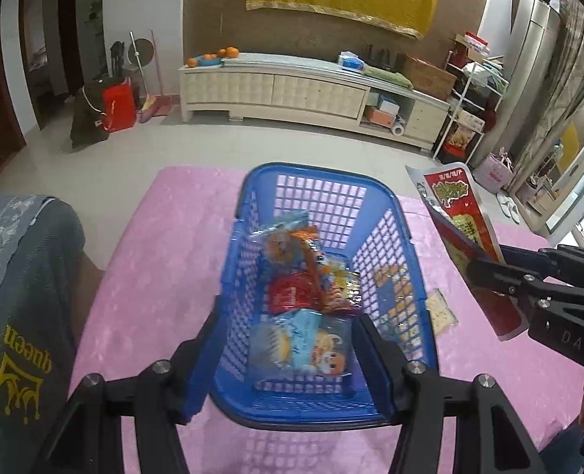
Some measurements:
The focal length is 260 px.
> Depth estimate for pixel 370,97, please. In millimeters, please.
about 1377 mm
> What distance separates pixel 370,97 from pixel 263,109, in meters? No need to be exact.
about 0.67 m
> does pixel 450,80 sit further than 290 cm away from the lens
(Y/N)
N
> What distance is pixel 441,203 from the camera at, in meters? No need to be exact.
about 0.16 m
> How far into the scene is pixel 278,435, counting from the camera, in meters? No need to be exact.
about 0.21 m
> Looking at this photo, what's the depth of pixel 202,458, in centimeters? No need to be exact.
about 18 cm
